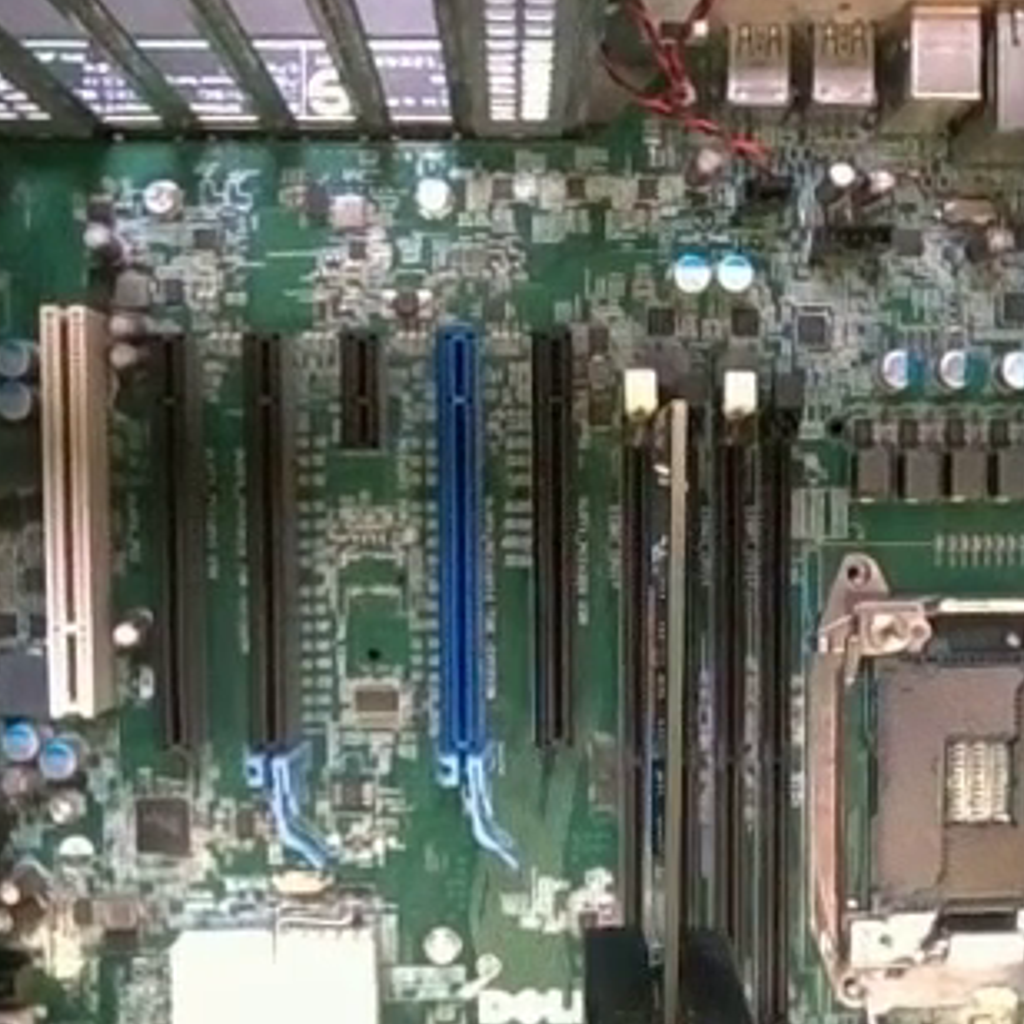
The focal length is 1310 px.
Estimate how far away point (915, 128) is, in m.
0.280
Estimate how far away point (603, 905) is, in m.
0.293
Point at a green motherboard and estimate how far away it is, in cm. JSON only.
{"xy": [364, 260], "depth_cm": 28.4}
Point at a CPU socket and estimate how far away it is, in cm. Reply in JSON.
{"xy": [975, 763], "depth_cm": 29.3}
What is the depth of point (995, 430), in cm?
28.9
